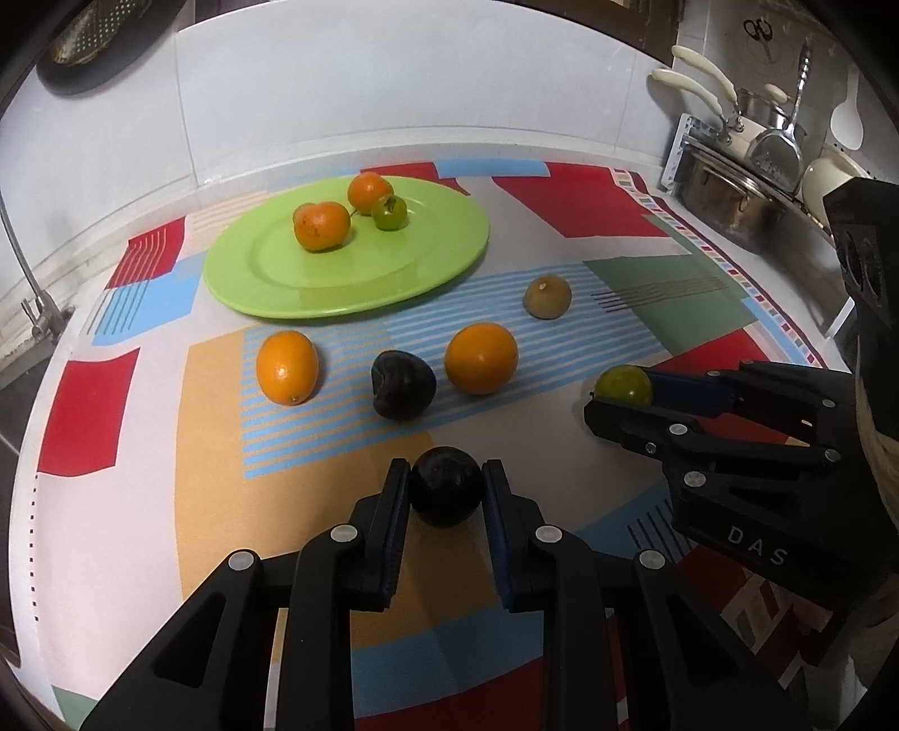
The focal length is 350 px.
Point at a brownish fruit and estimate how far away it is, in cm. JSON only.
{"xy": [546, 297], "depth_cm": 18.7}
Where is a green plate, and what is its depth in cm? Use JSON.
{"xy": [270, 270], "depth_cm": 21.5}
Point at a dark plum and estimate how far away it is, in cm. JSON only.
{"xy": [447, 492], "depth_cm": 10.0}
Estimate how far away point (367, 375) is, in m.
0.168
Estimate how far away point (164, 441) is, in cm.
13.4
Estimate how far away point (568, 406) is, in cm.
16.4
